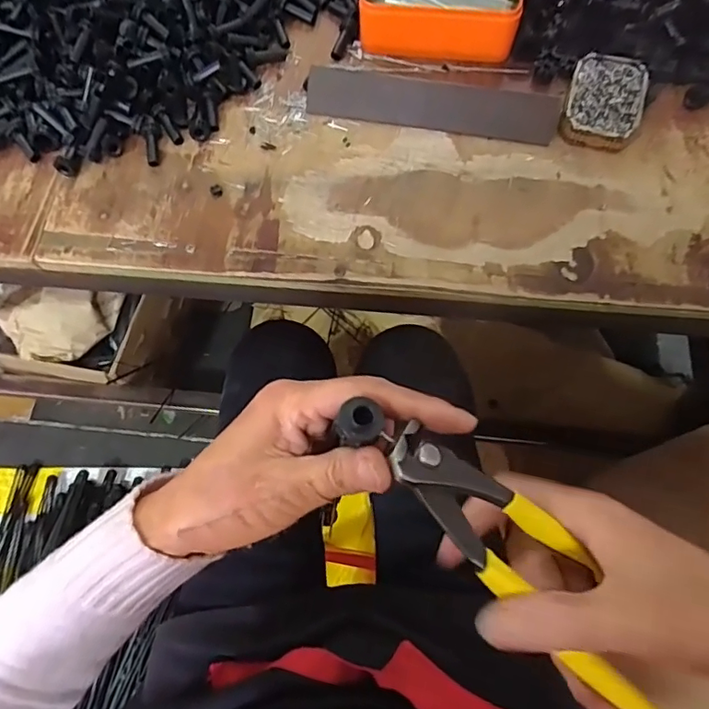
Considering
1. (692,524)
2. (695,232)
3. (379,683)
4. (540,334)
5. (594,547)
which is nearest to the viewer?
(594,547)

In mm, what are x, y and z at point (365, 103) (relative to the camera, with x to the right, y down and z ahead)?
(10, -228, 475)

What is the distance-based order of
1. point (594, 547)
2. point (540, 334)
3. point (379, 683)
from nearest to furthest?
point (594, 547) → point (379, 683) → point (540, 334)

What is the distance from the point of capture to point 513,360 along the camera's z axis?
1.026 m

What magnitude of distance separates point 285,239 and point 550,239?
217 millimetres

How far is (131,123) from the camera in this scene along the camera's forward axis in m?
0.461

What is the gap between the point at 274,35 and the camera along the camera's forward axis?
49.8 cm

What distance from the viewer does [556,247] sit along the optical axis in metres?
0.424

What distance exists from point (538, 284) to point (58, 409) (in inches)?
43.18

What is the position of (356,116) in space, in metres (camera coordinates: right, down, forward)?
(0.002, -0.218, 0.480)

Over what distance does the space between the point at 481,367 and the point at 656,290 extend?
0.638 m

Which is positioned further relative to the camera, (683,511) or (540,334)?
(540,334)

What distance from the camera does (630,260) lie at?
41.5 centimetres

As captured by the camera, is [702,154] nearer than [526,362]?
Yes

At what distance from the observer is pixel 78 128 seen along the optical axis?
1.499 ft

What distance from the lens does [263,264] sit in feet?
1.411

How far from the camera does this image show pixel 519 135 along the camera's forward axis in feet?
1.502

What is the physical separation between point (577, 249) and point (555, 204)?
4.6cm

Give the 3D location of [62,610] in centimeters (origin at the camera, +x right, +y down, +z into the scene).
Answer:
(-14.3, 12.5, 25.6)

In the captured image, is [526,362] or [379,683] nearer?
[379,683]

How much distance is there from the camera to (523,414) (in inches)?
41.90

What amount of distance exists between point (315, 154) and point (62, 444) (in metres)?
1.003

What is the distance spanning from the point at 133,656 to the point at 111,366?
571 mm
